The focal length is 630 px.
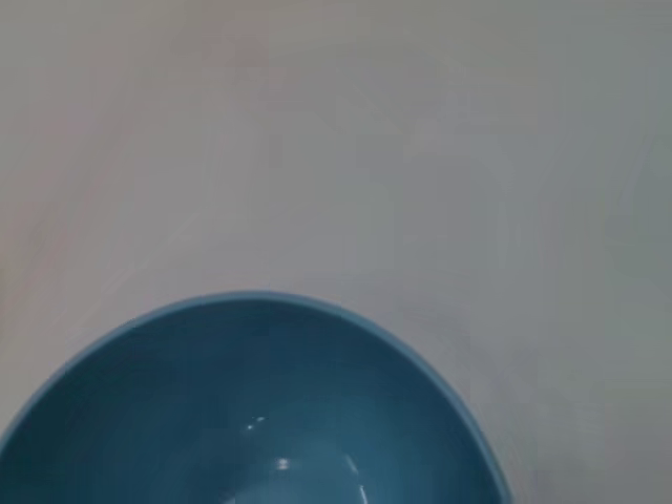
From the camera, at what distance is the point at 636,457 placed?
22.5 cm

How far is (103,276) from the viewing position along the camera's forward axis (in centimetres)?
28.5

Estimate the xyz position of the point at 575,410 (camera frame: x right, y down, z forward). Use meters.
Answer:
(0.085, 0.057, 0.235)

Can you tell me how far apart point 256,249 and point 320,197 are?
38 millimetres

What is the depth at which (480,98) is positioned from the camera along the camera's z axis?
12.12 inches

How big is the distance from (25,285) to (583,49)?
28.5 cm

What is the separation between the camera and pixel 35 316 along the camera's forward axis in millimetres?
280

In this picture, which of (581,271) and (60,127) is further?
(60,127)

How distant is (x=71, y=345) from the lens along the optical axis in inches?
10.67

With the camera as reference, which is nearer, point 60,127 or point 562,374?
point 562,374

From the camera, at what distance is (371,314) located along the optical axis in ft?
0.860

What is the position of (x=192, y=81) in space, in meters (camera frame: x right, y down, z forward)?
(-0.079, -0.090, 0.336)

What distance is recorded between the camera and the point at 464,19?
33.3 cm

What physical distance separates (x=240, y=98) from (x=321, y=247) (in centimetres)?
9.9

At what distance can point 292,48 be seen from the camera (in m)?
0.338

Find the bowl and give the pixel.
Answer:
(253, 411)

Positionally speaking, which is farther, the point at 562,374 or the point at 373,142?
the point at 373,142

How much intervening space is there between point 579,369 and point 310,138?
0.160 meters
